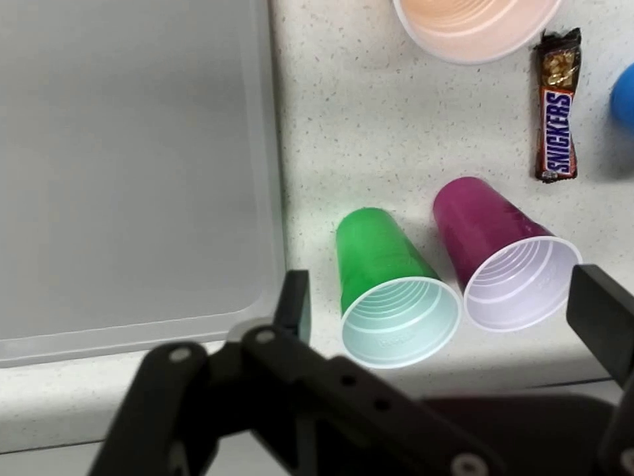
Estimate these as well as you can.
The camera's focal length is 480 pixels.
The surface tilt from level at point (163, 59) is 0 deg.
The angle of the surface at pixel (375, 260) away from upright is 9 deg.
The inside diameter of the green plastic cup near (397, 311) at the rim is 8.5 cm.
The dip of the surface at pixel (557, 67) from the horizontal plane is 16 deg.
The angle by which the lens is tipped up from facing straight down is 36 deg.
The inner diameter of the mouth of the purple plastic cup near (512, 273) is 8.7 cm.
